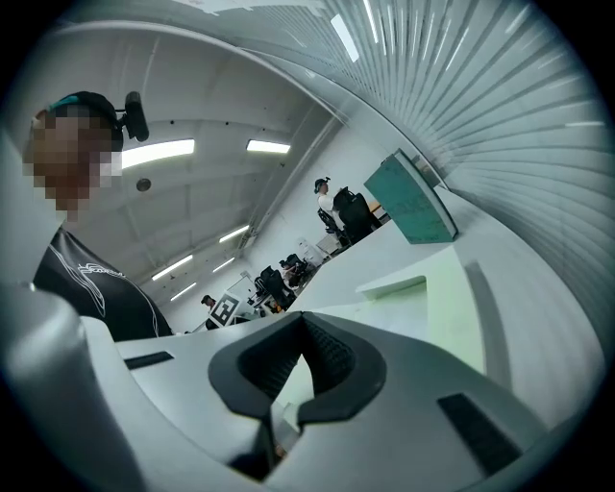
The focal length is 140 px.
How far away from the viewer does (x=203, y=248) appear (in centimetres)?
432.3

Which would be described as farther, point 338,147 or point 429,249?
point 338,147

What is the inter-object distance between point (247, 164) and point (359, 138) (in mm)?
3016

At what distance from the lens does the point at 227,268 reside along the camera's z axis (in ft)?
18.980

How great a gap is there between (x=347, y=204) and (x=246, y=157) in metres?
3.166

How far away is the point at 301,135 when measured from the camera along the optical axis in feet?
11.038

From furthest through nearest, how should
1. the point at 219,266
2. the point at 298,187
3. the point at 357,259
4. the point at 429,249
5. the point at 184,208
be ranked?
the point at 219,266 → the point at 298,187 → the point at 184,208 → the point at 357,259 → the point at 429,249

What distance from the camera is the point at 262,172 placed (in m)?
4.219

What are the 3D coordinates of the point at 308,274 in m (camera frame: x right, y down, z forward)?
(0.142, 1.079, 5.146)

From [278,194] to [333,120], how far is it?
2644 mm

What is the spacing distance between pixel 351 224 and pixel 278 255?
16.385 feet

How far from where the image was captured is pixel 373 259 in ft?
2.179

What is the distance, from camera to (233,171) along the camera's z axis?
10.874 ft

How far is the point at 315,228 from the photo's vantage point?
480.4 cm

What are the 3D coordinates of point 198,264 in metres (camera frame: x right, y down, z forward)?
(-4.403, 0.844, 5.200)

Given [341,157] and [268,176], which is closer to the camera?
[341,157]

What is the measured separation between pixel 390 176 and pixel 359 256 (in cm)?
57.3

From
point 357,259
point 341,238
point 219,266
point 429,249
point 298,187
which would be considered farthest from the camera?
point 219,266

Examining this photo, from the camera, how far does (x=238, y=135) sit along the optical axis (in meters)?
2.490

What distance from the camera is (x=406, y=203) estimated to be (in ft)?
1.201

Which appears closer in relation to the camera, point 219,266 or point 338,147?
point 338,147

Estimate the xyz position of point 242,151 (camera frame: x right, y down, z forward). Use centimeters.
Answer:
(-148.6, -222.3, 296.7)

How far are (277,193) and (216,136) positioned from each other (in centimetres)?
253.3
